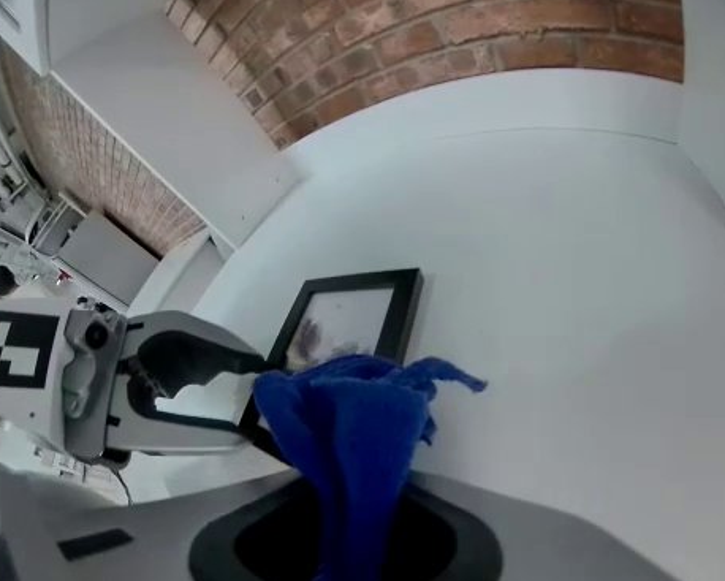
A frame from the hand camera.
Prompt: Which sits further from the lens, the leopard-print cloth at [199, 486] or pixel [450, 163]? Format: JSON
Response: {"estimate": null}

